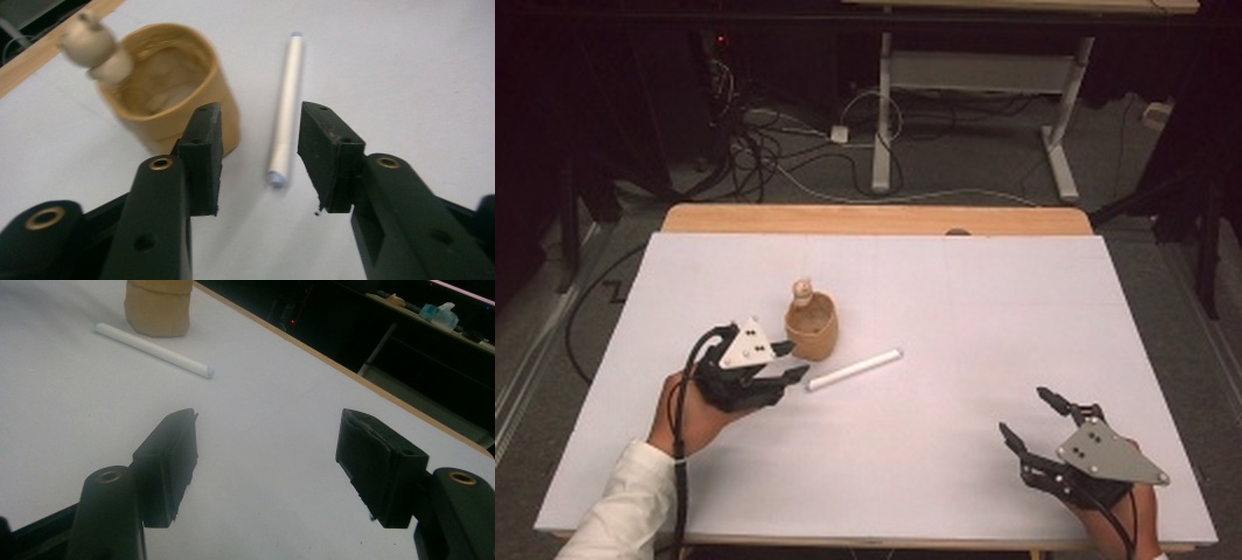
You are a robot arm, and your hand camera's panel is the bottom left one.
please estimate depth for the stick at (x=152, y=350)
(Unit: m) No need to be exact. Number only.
0.29

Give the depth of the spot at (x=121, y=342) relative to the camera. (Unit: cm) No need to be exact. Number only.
29

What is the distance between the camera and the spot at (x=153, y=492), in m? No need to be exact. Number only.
0.07

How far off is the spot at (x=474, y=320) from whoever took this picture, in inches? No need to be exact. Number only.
51

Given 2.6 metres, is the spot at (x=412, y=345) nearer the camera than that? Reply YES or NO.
YES

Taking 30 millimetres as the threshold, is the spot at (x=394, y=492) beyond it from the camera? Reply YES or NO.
YES

